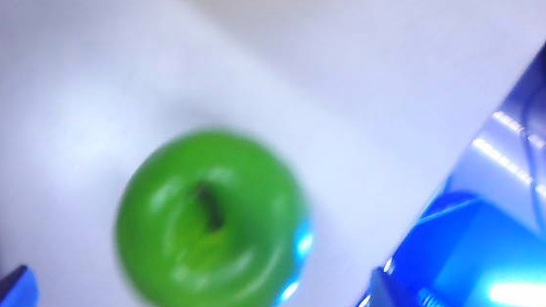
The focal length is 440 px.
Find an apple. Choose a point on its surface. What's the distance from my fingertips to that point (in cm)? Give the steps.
Where the fingertips would meet: pixel (200, 273), depth ≈ 9.5 cm
Apple: pixel (214, 238), depth ≈ 16.6 cm
Ahead = object depth − fingertip depth = 16.6 − 9.5 = 7.1 cm
Right of the fingertips ≈ -0.2 cm
Down from the fingertips ≈ 1.6 cm
Total distance = √(ahead² + right² + down²) = √(7.1² + (-0.2)² + 1.6²) = 7.3 cm
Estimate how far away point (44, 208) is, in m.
0.23
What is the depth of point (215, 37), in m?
0.25
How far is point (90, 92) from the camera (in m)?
0.24
